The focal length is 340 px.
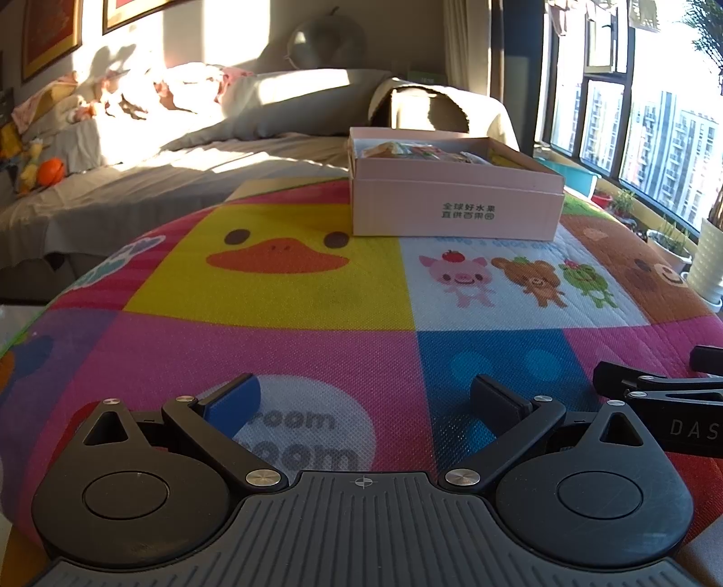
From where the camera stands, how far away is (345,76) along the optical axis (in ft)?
3.56

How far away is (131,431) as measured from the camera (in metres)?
0.07

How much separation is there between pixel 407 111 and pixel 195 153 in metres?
0.75

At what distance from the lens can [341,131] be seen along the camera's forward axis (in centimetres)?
116.6

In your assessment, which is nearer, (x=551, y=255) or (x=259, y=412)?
(x=259, y=412)

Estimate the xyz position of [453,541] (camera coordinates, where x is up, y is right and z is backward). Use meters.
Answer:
(-0.039, 0.014, -0.042)

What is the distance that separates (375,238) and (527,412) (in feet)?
0.71

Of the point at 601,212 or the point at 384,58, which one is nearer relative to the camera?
the point at 601,212

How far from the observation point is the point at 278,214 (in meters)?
0.33

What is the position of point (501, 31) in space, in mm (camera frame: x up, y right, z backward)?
(833, 432, -746)

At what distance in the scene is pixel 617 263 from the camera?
258 millimetres

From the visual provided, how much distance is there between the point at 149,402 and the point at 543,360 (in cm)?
20.7

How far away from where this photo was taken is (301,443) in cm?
12.6

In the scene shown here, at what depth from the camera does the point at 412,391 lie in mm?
152

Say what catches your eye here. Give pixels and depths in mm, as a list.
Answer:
- box [456, 206]: 271 mm
- table [289, 343]: 177 mm

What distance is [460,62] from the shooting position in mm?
895

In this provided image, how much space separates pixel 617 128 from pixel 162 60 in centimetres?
335.3

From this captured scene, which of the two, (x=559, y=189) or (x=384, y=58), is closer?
(x=559, y=189)
